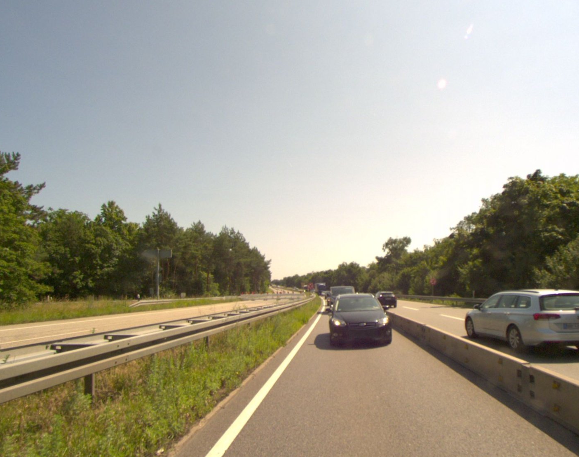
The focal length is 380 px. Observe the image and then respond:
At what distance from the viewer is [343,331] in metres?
9.84

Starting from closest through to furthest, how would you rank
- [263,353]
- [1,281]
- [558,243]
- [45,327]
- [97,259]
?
1. [263,353]
2. [45,327]
3. [1,281]
4. [558,243]
5. [97,259]

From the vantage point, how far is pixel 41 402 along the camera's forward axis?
3.45 m

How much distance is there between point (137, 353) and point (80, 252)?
64.6 meters

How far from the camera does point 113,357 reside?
450 centimetres

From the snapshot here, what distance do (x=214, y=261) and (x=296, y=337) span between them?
66.5 meters

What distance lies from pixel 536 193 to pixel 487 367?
2776cm

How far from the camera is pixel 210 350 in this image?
8.05 m

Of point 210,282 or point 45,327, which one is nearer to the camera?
point 45,327

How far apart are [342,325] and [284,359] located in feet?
7.07

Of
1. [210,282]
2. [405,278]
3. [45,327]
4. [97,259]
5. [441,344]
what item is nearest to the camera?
[441,344]

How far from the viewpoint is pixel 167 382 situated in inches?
230

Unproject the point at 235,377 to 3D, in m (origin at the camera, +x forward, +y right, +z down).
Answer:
(6.14, -0.89, 2.51)

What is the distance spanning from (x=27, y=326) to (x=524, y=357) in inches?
778

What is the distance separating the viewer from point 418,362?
7.84m

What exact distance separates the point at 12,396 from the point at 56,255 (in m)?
61.9

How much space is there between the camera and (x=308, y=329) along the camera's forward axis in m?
16.4

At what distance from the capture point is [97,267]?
2378 inches

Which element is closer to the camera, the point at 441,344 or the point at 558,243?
the point at 441,344

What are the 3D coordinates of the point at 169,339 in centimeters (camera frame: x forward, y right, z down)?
(620, -192, 184)

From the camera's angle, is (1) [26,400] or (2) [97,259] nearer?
(1) [26,400]

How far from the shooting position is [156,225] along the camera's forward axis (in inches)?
2513

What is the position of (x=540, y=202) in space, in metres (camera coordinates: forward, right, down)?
(27.65, 19.53, -2.08)
